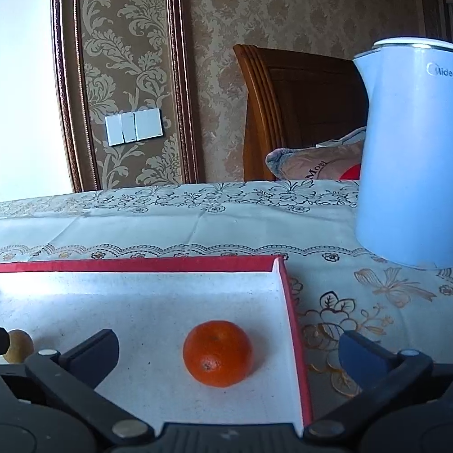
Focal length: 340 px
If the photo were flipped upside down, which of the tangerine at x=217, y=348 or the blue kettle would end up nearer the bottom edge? The blue kettle.
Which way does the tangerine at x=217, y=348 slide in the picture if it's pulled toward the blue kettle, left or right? Right.
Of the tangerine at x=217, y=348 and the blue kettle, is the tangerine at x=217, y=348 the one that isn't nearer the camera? No.
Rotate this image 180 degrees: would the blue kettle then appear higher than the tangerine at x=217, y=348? No.
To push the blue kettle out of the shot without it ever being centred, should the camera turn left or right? Left.
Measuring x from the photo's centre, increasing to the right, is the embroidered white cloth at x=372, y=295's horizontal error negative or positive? Positive.
